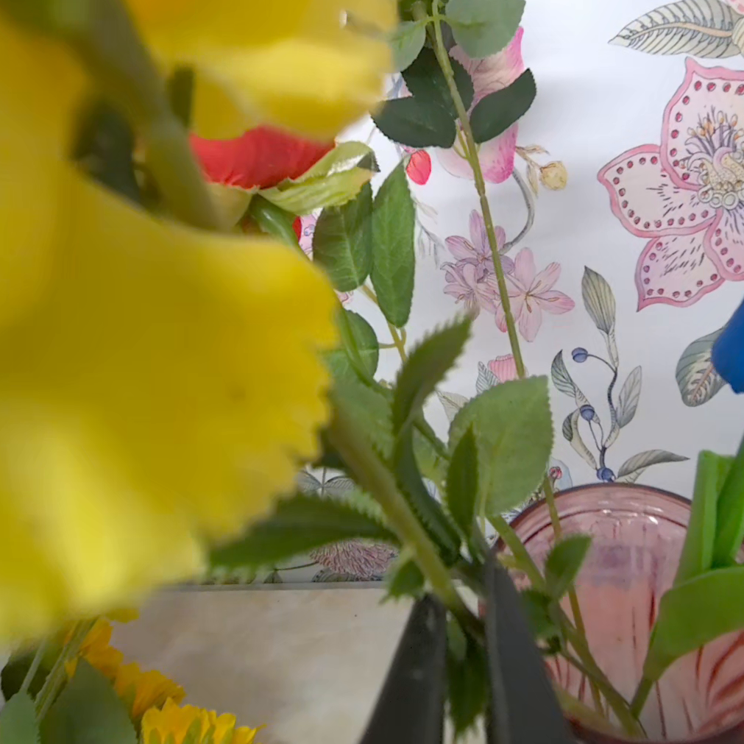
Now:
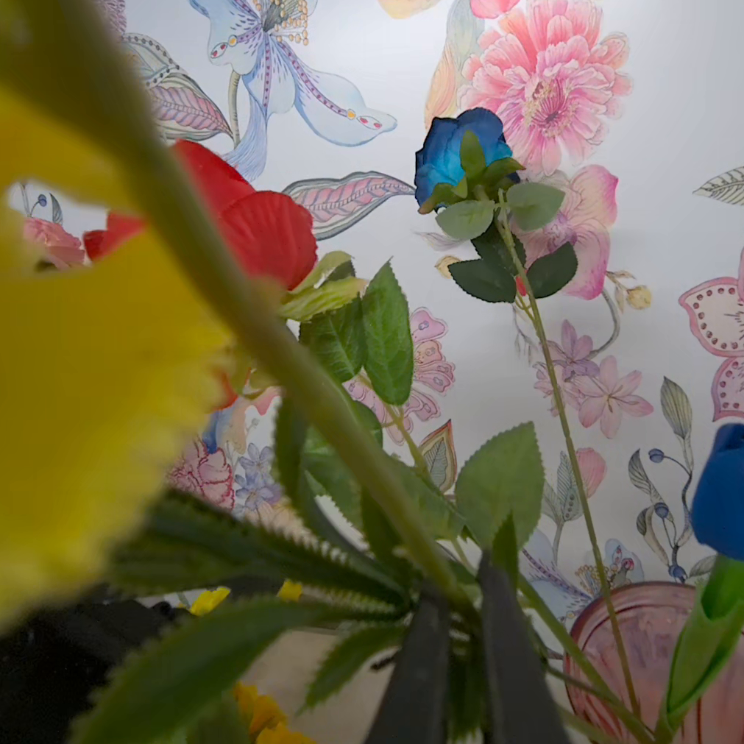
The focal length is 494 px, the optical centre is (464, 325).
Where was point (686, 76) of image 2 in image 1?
out of view
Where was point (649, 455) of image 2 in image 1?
[572, 355]
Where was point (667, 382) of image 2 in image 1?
[587, 272]
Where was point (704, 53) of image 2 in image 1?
out of view
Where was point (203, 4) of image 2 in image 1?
out of view
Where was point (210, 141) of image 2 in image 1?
out of view
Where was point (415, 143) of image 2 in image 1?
out of view
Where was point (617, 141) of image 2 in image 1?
out of view
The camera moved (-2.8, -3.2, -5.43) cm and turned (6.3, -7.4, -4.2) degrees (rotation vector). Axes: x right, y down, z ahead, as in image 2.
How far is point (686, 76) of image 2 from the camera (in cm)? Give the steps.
Same point in image 1: out of view, so can't triangulate
Estimated depth ≈ 35.2 cm
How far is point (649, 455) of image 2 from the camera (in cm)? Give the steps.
Same point in image 1: (572, 355)
Lens distortion: small, but non-square pixels can throw off triangulation
Estimated depth ≈ 41.9 cm
